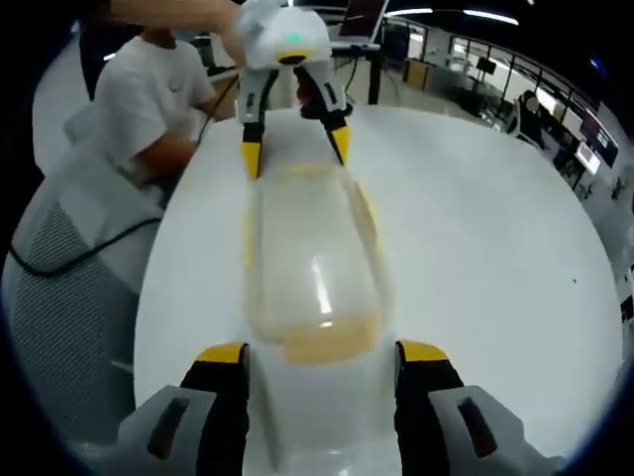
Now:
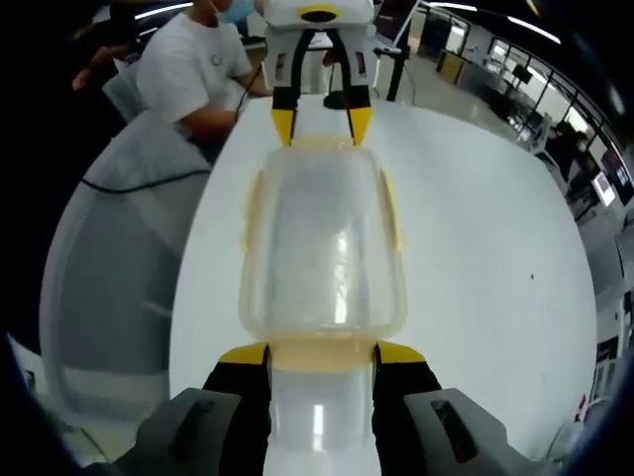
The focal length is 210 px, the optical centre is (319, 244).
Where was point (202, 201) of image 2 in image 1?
[151, 262]
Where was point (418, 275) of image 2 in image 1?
[477, 329]
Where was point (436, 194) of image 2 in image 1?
[468, 208]
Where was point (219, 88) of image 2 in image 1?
[179, 116]
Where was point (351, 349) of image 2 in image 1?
moved
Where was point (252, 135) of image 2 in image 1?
[213, 161]
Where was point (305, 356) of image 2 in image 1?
moved
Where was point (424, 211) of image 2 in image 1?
[463, 234]
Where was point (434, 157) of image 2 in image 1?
[448, 160]
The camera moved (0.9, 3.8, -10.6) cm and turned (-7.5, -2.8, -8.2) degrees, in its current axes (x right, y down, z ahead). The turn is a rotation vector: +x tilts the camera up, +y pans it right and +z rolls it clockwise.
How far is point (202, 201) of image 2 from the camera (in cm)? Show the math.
Same point in image 1: (151, 262)
Lens distortion: too large to triangulate
Depth by eye ≈ 28.9 cm
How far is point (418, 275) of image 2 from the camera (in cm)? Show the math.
Same point in image 1: (477, 329)
Lens distortion: too large to triangulate
Depth by eye ≈ 24.4 cm
